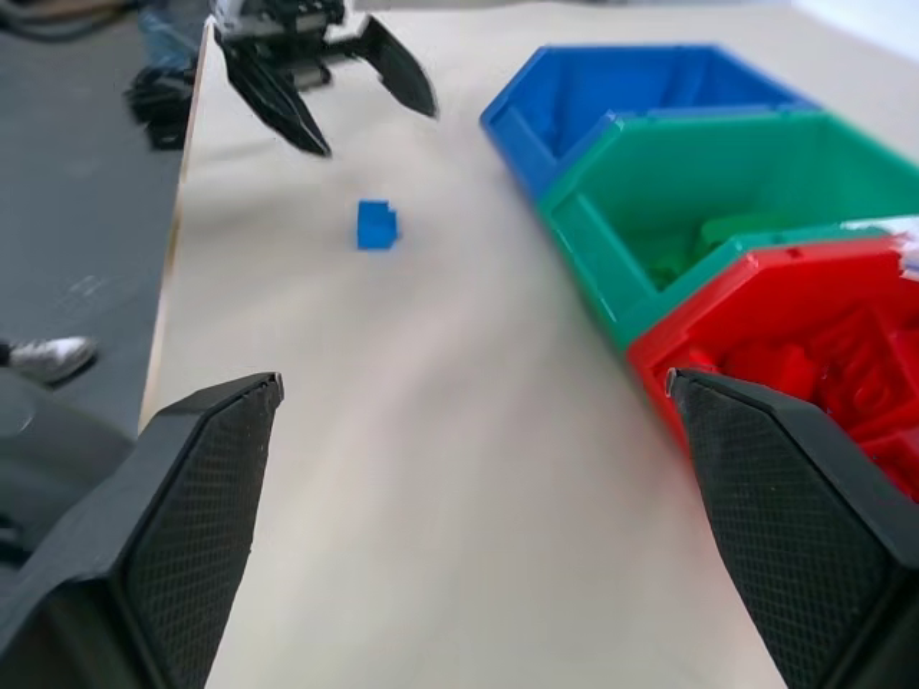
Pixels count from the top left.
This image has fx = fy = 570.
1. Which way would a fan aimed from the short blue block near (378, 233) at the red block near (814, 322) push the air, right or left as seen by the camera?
Right
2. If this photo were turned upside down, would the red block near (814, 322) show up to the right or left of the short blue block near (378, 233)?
Left
